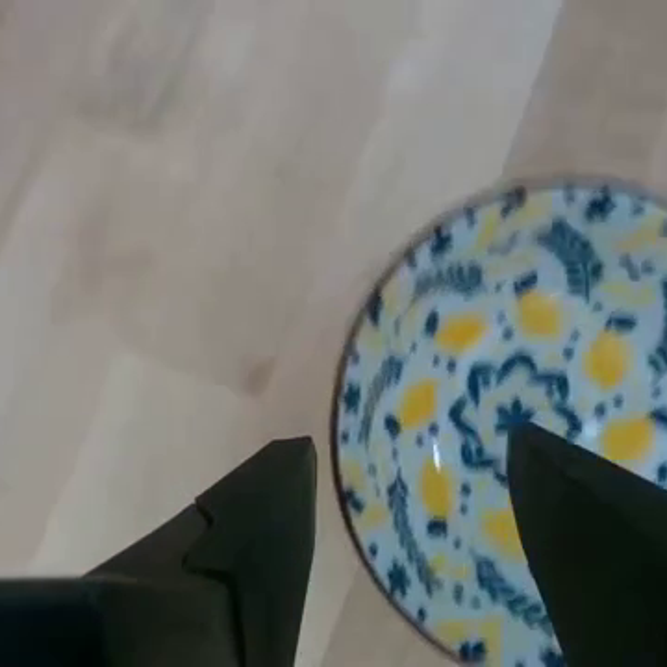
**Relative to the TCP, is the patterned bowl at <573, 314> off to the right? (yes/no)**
yes

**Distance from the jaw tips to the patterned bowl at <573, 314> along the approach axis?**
87 mm

